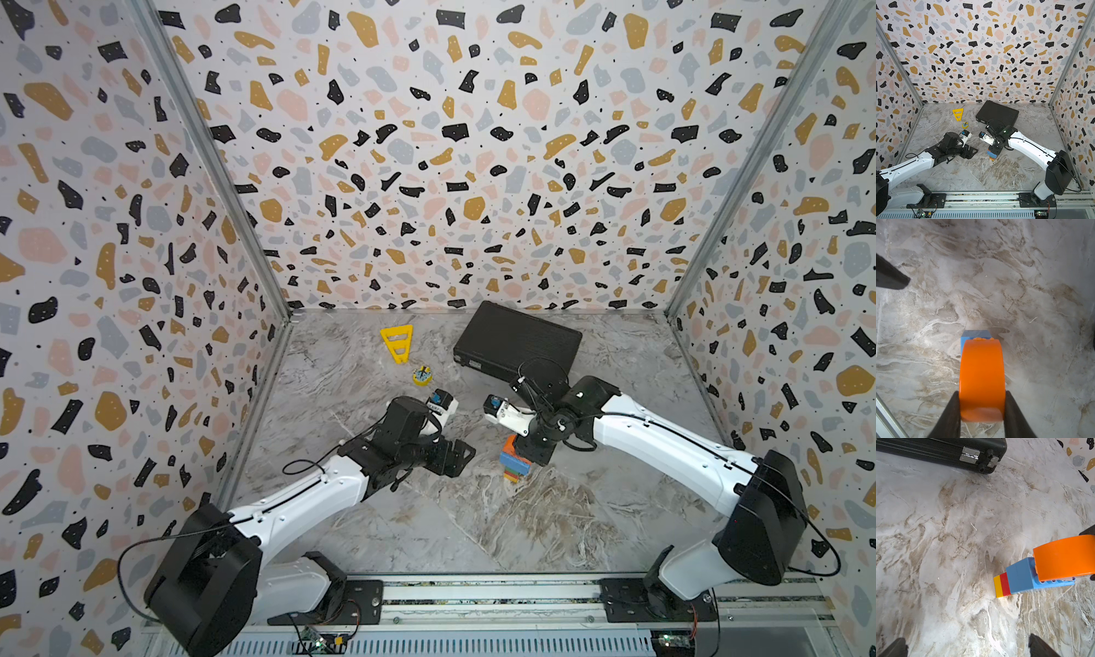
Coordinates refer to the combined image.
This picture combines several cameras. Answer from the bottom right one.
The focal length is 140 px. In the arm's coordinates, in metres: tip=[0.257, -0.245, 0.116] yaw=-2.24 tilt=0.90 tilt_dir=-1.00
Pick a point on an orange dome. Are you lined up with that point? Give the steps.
Orange dome: pixel (1067, 557)
Where the gripper would land if lowered vertically: (938, 633)
Gap right in the image ≈ 0.080 m
Gap up in the image ≈ 0.060 m
Image right, in the arm's axes = (cos(yaw), sin(yaw)) = (cos(-2.24), sin(-2.24)) = (-0.620, -0.784)
Image up, in the arm's axes = (-sin(yaw), cos(yaw)) = (0.784, -0.620)
Move = gap right × image right + gap up × image up = 0.080 × (-0.620, -0.784) + 0.060 × (0.784, -0.620) = (-0.003, -0.100) m
Target = tip + move = (0.257, -0.245) + (-0.003, -0.100) = (0.254, -0.345) m
Distance to move = √((-0.003)² + (-0.100)²) = 0.100 m
Lined up (within 0.02 m)? 0.100 ≥ 0.02, so no
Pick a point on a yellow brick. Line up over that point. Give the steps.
Yellow brick: pixel (997, 586)
Where the gripper would land if lowered vertically: (938, 633)
Gap right in the image ≈ 0.088 m
Gap up in the image ≈ 0.062 m
Image right, in the arm's axes = (cos(yaw), sin(yaw)) = (cos(-2.24), sin(-2.24)) = (-0.620, -0.784)
Image up, in the arm's axes = (-sin(yaw), cos(yaw)) = (0.784, -0.620)
Move = gap right × image right + gap up × image up = 0.088 × (-0.620, -0.784) + 0.062 × (0.784, -0.620) = (-0.006, -0.107) m
Target = tip + move = (0.257, -0.245) + (-0.006, -0.107) = (0.251, -0.352) m
Distance to move = √((-0.006)² + (-0.107)²) = 0.107 m
Lined up to begin with (within 0.02 m)? 0.107 ≥ 0.02, so no
